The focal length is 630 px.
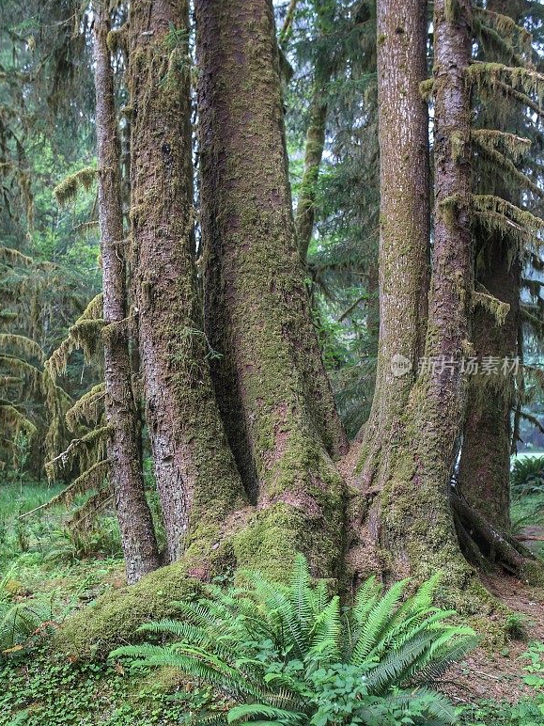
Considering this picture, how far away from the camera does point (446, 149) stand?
18.5 feet

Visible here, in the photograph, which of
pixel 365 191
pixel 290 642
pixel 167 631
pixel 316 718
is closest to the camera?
pixel 316 718

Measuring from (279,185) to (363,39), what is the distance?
12.4ft

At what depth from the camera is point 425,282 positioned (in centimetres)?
581

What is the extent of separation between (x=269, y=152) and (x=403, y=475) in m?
3.29

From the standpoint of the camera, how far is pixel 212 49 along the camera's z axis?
6.31m

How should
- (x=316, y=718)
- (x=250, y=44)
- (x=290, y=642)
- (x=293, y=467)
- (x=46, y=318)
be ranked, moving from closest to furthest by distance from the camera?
(x=316, y=718), (x=290, y=642), (x=293, y=467), (x=250, y=44), (x=46, y=318)

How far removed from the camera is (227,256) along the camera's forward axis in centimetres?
603

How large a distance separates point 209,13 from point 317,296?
730 cm

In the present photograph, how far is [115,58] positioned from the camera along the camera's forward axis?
711 cm

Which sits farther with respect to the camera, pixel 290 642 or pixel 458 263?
pixel 458 263

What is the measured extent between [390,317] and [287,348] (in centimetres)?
101

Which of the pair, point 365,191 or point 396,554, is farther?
point 365,191

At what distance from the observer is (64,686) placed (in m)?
3.97

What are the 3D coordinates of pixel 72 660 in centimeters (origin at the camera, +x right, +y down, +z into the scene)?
(-130, 194, 414)

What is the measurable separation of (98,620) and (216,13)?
5.65m

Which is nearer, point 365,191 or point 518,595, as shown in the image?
point 518,595

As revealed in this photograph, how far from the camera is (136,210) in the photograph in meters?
5.67

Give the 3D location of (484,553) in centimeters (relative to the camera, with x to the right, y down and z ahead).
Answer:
(218, 195, 648)

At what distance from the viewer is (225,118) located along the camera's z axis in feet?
20.4

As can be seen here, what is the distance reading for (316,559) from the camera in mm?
4679

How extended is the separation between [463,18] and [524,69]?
76 cm

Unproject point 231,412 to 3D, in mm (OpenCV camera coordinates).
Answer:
(-370, 451, 5796)
